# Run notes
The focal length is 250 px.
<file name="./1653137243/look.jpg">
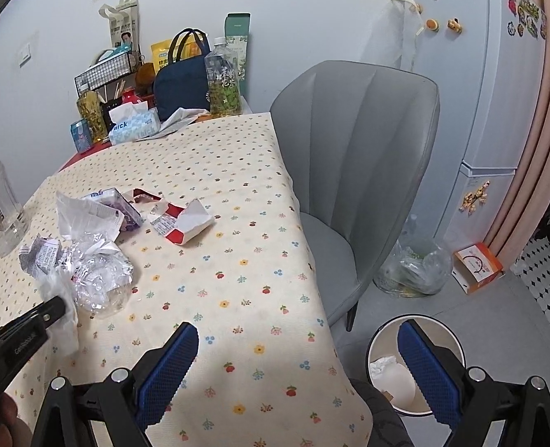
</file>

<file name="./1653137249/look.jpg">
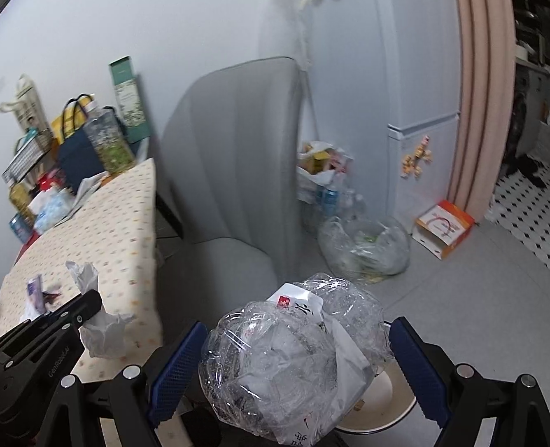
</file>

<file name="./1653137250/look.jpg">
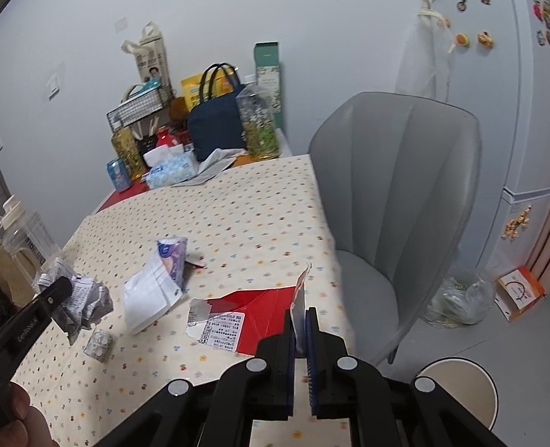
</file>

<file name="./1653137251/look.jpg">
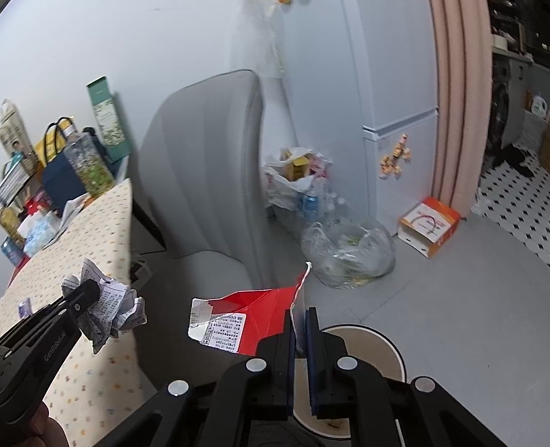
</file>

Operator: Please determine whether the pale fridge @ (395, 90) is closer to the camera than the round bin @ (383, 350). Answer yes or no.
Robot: No
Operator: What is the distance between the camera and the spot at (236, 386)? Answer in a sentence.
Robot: Along the camera's viewing axis, the spot at (236, 386) is 2.4 in out.
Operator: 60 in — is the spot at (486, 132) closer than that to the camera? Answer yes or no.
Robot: Yes
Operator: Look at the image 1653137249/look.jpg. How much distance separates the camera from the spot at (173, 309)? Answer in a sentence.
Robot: From the lens, the spot at (173, 309) is about 23.1 in away.
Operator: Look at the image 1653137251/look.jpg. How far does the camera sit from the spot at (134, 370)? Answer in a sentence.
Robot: The picture puts the spot at (134, 370) at a depth of 9.0 in.
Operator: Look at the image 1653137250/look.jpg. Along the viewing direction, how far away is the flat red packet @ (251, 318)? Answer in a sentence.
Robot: From the lens, the flat red packet @ (251, 318) is about 5.9 in away.
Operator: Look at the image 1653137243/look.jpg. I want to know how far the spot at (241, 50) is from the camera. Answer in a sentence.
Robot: From where the picture was taken, the spot at (241, 50) is about 31.6 in away.
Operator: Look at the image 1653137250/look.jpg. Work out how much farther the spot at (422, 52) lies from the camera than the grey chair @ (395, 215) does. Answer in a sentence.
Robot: The offset in depth of the spot at (422, 52) relative to the grey chair @ (395, 215) is 8.3 in.
